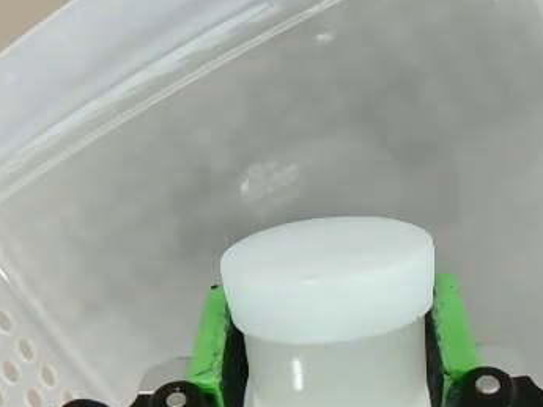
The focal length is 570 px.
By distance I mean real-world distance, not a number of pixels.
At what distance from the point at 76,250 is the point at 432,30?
0.126 meters

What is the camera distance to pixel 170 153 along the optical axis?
16.2 centimetres

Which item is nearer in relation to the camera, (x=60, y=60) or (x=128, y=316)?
(x=60, y=60)

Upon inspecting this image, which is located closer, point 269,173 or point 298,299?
point 298,299

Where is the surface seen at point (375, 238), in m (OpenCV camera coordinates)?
(0.024, 0.008, 0.131)

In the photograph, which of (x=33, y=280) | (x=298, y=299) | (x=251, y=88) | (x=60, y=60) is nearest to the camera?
(x=60, y=60)

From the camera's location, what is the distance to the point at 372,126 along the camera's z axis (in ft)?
0.514

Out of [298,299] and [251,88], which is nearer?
[298,299]

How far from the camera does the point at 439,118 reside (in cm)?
15.5

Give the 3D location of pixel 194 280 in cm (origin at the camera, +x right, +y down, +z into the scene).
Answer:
(-2.4, 2.4, 17.7)

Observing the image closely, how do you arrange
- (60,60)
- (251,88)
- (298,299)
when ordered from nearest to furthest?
(60,60) → (298,299) → (251,88)

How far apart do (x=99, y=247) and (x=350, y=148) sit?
83 mm

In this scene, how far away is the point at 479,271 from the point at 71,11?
0.471ft

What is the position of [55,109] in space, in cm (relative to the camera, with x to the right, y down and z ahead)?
(-3.5, -1.5, 8.7)

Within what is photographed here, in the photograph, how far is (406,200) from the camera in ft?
0.538

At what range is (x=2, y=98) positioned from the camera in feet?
0.271

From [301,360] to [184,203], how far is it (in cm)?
6.6

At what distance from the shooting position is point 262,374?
0.128 meters

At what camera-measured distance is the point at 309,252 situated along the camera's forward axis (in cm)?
12.8

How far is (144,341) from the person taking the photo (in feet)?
0.611

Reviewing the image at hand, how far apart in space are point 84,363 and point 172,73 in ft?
0.351

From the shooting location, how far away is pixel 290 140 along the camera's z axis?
159 mm

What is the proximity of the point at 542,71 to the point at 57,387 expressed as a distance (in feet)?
0.600
